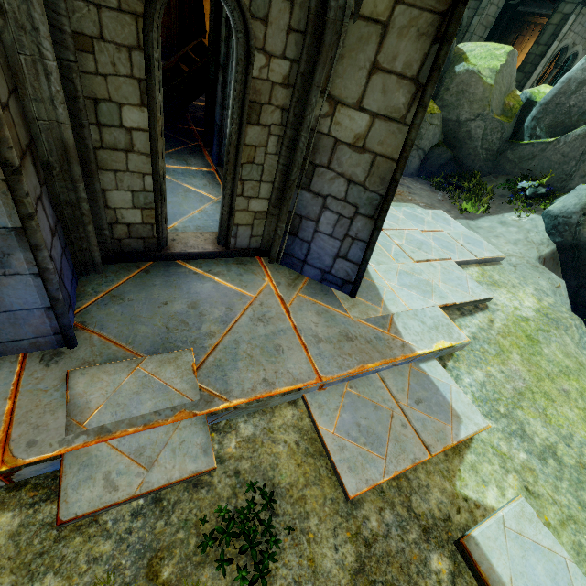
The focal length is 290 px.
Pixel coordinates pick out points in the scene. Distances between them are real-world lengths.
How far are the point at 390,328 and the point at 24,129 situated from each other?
441 cm

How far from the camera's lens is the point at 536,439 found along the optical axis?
3770mm

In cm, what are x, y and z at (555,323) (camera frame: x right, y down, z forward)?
(535, 63, 597)

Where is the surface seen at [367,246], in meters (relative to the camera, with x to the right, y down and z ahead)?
(1.01, -0.63, 3.98)

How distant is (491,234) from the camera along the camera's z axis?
27.9 ft

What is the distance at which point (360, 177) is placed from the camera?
139 inches

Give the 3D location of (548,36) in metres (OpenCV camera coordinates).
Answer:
(11.43, -11.51, 13.13)

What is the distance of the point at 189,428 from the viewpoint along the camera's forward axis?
2.64m

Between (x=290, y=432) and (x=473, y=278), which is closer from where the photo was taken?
(x=290, y=432)

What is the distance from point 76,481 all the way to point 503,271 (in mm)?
8570

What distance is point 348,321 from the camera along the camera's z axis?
4.15 metres

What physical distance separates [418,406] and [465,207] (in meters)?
7.78

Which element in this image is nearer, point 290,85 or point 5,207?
point 5,207

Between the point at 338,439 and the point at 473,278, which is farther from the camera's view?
the point at 473,278

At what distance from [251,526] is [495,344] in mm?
4691

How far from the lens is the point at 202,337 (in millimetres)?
3354

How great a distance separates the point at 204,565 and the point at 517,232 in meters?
10.4

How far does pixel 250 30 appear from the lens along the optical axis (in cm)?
273

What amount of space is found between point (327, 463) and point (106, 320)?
277 cm

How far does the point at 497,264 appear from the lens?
7355 mm

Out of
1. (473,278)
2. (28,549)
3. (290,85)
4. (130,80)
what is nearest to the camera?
(28,549)

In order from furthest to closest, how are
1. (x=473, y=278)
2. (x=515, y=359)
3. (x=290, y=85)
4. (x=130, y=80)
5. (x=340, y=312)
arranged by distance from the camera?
(x=473, y=278), (x=515, y=359), (x=340, y=312), (x=290, y=85), (x=130, y=80)

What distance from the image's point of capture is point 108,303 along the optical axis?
3363mm
